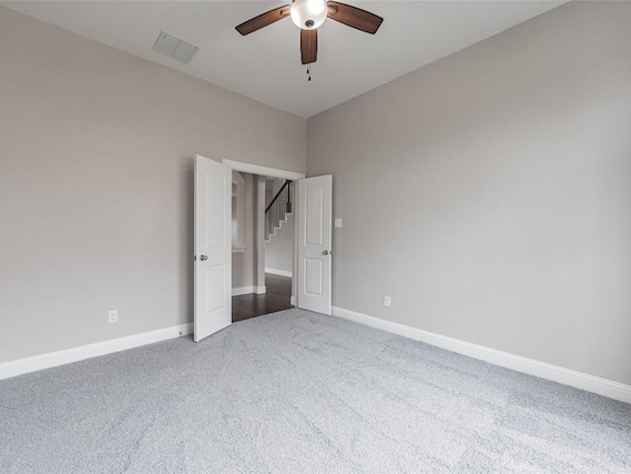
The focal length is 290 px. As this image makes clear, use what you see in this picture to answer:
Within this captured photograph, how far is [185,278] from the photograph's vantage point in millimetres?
3299

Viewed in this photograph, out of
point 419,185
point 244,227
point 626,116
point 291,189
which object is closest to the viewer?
point 626,116

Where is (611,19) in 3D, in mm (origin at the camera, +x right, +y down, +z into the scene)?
(2156, -1588, 2217)

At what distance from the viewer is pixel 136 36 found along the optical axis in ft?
8.65

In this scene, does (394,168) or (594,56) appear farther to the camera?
(394,168)

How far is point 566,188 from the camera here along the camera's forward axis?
240 centimetres

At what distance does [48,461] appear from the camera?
56.6 inches

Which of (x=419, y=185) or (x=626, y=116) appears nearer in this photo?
(x=626, y=116)

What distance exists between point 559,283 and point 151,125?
161 inches

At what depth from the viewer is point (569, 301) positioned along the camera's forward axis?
239 cm

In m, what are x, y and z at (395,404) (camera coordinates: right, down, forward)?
(0.55, 1.17, 2.06)

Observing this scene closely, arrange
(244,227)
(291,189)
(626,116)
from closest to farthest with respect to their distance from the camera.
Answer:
1. (626,116)
2. (244,227)
3. (291,189)

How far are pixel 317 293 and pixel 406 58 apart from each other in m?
3.10

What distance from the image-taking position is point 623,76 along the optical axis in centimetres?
218

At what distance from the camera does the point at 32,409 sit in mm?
1860

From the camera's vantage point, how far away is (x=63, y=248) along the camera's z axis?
2.50 meters

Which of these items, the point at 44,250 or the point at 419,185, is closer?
the point at 44,250

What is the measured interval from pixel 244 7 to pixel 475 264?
10.1 ft

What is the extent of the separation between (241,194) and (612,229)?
5.18 metres

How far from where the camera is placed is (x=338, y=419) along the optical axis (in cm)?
188

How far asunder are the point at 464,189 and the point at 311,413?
97.1 inches

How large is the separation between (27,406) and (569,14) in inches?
194

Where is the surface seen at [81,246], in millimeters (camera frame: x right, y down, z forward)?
(-2172, 92, 2586)
